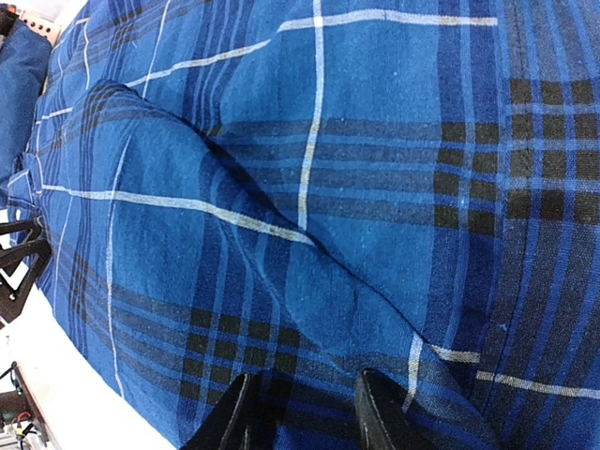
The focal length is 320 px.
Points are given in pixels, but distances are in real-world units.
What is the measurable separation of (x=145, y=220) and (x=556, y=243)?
139 millimetres

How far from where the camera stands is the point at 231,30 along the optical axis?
12.9 cm

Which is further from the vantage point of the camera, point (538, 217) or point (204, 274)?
point (204, 274)

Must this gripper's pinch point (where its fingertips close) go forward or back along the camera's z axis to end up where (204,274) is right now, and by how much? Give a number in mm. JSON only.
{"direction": "forward", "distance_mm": 19}

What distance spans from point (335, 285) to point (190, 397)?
78 mm

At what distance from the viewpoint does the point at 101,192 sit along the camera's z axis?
136 mm

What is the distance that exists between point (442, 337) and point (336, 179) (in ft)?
0.187

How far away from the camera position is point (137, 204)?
12.2 centimetres

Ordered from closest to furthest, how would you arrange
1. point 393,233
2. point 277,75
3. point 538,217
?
point 538,217
point 393,233
point 277,75

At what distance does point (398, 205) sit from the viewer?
0.088 metres

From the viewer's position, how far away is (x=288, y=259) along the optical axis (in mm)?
96

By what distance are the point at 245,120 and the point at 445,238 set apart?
8.4 centimetres

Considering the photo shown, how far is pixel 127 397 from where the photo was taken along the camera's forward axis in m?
0.132

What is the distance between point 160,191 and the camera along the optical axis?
118 millimetres

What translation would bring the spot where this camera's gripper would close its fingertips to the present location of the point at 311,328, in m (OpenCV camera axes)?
(0.002, -0.022, -0.002)

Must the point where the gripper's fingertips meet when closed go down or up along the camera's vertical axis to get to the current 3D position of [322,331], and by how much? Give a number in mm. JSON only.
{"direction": "up", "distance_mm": 22}

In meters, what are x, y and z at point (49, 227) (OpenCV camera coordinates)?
(-0.217, 0.003, 0.216)

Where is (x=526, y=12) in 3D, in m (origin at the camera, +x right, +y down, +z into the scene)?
(0.067, -0.063, 0.064)

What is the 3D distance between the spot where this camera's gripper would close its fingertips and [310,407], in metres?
0.008

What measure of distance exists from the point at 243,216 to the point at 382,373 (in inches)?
2.53

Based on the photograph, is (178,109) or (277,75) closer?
(277,75)

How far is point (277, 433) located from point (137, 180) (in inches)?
4.47

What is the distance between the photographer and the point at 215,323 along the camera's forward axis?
0.111m

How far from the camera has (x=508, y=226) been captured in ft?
0.229

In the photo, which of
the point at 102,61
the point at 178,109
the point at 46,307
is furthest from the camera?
the point at 46,307

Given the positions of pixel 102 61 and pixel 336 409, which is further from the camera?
pixel 102 61

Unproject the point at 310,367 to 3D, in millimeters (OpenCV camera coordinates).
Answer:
(3, 46, 96)
